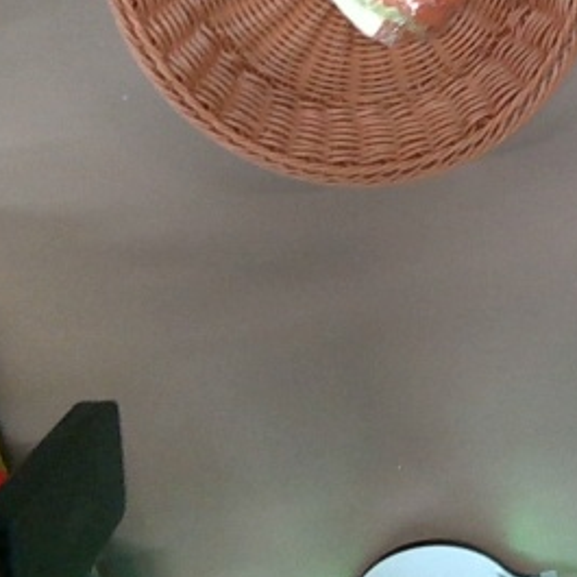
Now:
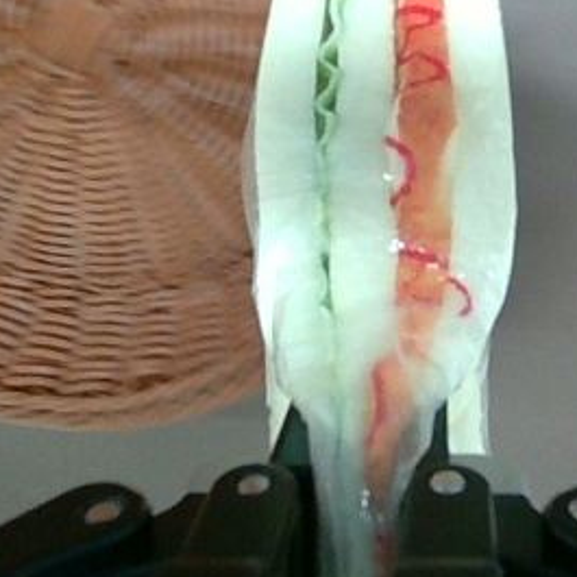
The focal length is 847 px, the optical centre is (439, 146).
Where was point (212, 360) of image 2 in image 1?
[514, 93]
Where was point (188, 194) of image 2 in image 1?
[452, 13]
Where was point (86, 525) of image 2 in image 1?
on the gripper
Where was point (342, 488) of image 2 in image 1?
moved
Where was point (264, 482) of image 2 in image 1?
on the gripper
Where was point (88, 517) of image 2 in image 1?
on the gripper
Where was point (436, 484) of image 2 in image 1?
on the gripper
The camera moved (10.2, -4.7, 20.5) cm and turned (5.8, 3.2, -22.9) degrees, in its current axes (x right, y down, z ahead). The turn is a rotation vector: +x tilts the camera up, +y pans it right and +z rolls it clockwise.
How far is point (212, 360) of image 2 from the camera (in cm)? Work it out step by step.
Match in image 1: (514, 93)
Lens distortion: small
Corrected for the turn = (514, 93) rotated by (-5.8, -3.2, 22.9) degrees = (465, 201)
Shift in x = 465 - 212 = 253 px
Pixels from centre = 465 - 439 = 26 px
Depth = (focal length * move right - pixels from centre * move ahead) / shift = (847 * 10.2 - 26 * 20.5) / 253 = (8639.4 - 533) / 253 = 8106.4 / 253 = 32.0 cm
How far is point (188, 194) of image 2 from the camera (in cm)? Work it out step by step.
Match in image 1: (452, 13)
Lens distortion: small
Corrected for the turn = (452, 13) rotated by (-5.8, -3.2, 22.9) degrees = (439, 104)
Shift in x = 439 - 188 = 251 px
Pixels from centre = 439 - 439 = 0 px
Depth = (focal length * move right - pixels from centre * move ahead) / shift = (847 * 10.2 - 0 * 20.5) / 251 = (8639.4 - 0) / 251 = 8639.4 / 251 = 34.4 cm
